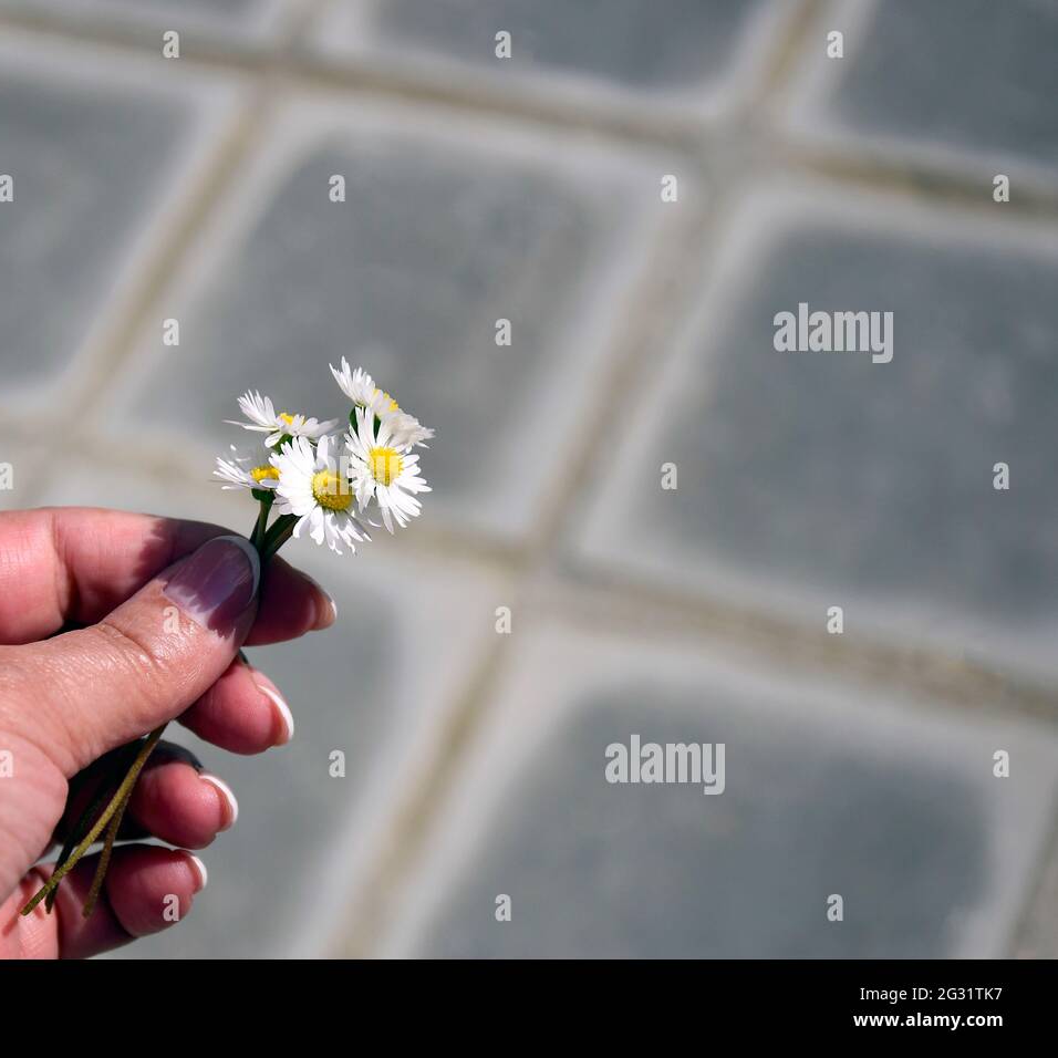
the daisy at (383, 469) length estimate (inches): 0.8
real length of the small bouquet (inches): 4.0
